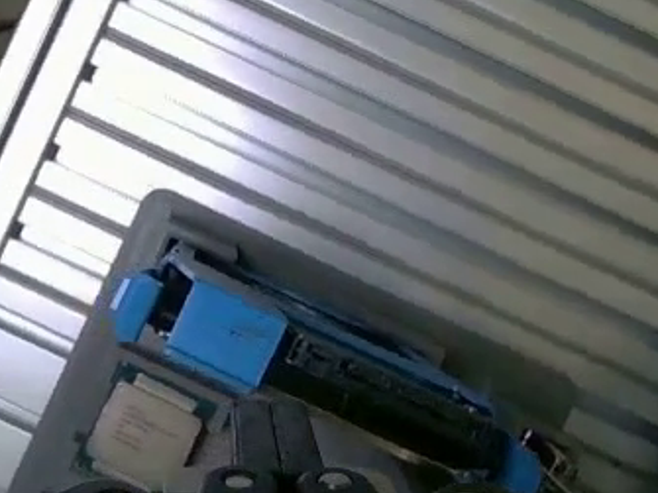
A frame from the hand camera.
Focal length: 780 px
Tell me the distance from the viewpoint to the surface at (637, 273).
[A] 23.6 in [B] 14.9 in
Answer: B
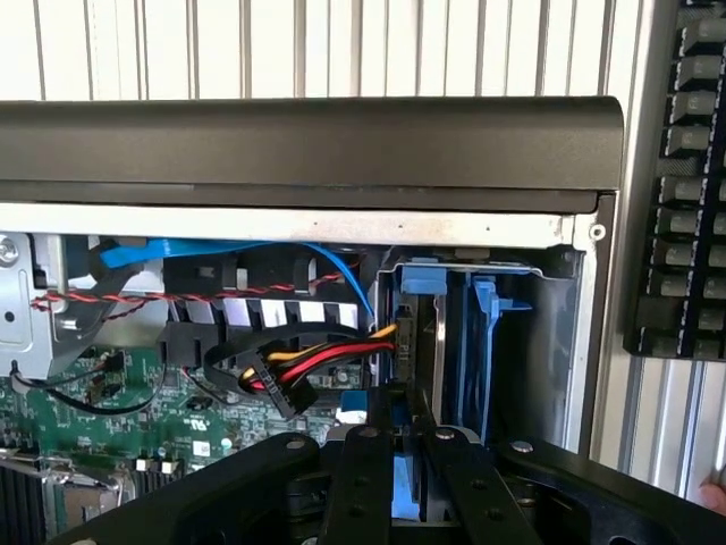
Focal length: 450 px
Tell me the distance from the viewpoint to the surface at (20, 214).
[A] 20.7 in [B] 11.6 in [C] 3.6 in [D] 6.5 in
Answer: D
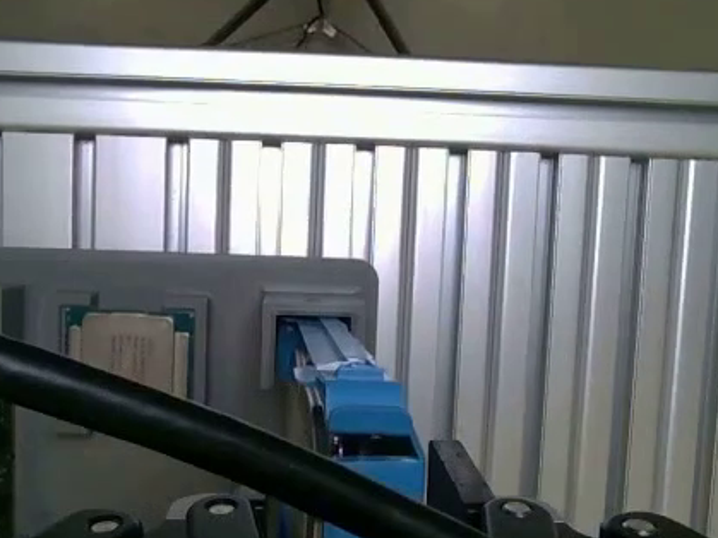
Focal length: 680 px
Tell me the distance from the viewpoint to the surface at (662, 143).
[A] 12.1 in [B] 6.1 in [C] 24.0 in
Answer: A
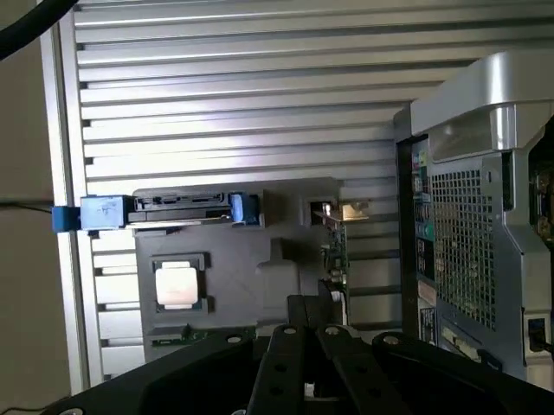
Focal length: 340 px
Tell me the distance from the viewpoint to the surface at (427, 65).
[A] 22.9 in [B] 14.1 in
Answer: B
